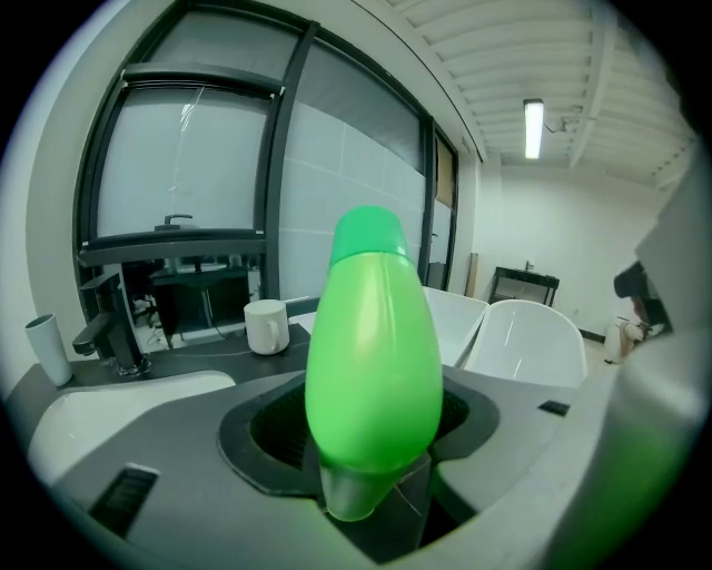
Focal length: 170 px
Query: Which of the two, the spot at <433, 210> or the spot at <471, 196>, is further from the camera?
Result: The spot at <471, 196>.
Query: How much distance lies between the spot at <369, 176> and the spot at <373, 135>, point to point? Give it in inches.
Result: 14.5 inches.
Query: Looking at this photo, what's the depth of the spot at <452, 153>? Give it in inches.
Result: 77.1 inches.
